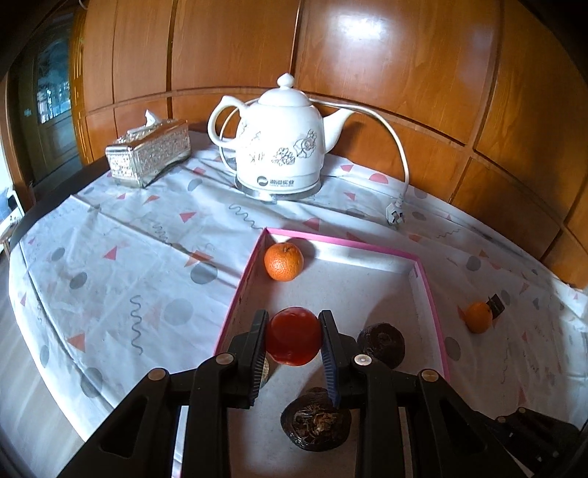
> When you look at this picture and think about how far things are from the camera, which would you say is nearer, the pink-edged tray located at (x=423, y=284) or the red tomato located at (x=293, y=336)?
The red tomato is closer to the camera.
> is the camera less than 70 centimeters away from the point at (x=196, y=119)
yes
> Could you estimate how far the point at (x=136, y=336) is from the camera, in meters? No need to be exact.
Around 0.17 meters.
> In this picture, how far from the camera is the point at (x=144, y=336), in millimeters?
That's 168 millimeters.
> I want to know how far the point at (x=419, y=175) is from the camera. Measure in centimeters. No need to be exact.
Around 40 centimeters.
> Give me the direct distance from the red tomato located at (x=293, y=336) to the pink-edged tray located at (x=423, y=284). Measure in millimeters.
roughly 182 millimeters
